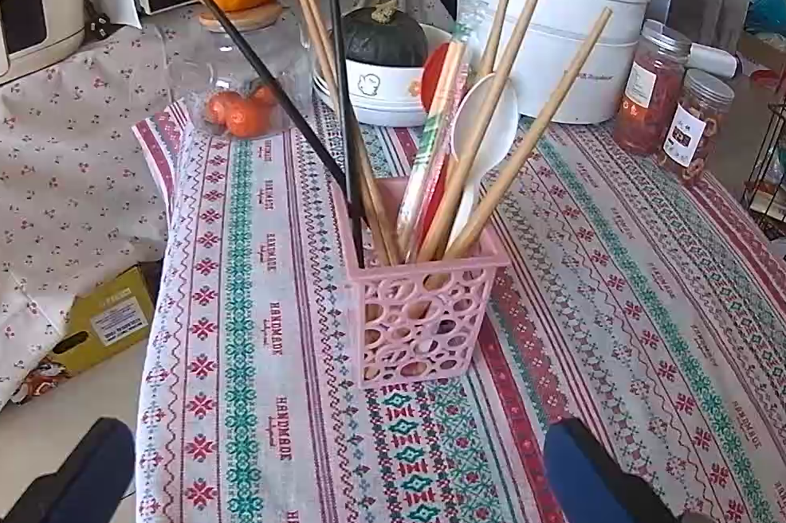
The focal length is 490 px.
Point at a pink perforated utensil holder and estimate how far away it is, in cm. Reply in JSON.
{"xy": [414, 317], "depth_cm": 24.4}
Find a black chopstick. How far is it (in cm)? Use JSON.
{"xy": [356, 194], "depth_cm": 24.9}
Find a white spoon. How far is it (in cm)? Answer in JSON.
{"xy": [502, 130], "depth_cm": 23.0}
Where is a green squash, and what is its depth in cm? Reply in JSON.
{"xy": [383, 37], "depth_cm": 42.4}
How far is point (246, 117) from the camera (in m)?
0.45
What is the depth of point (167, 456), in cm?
25.2
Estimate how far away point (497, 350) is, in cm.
29.9
